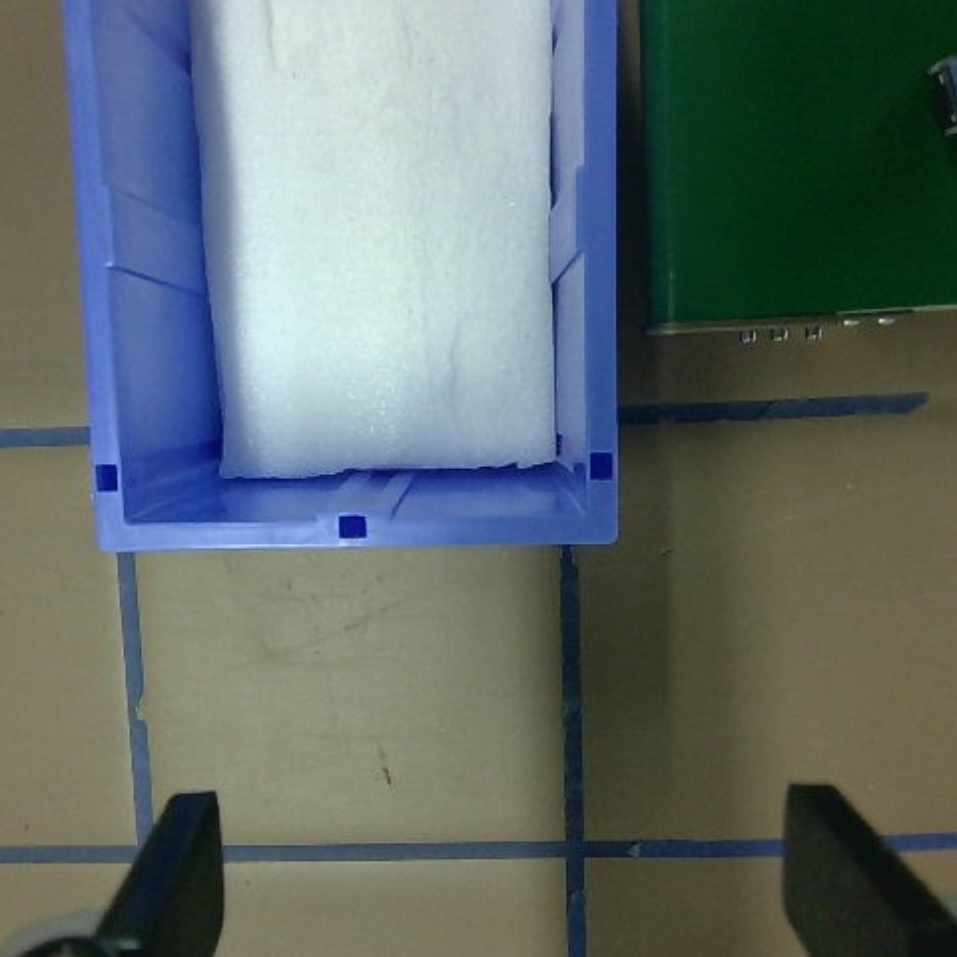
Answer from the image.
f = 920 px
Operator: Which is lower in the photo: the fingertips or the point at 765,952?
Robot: the point at 765,952
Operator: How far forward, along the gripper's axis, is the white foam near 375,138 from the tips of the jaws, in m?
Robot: 0.301 metres
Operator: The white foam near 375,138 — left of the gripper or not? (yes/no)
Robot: yes
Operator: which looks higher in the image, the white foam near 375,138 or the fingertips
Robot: the white foam near 375,138
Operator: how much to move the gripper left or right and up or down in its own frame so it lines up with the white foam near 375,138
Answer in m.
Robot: left 0.038 metres, then up 0.188 metres
